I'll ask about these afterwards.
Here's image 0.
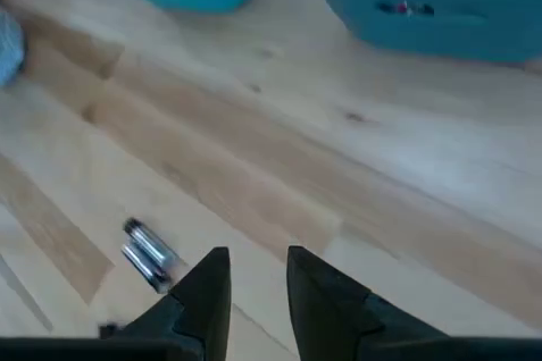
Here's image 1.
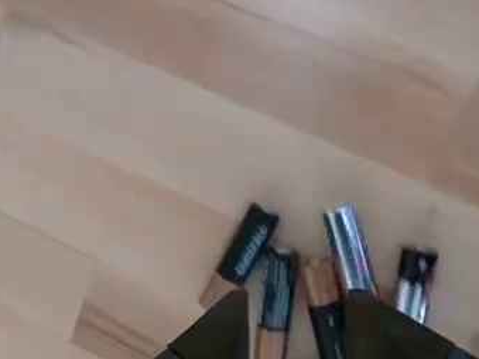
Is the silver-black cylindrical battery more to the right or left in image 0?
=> left
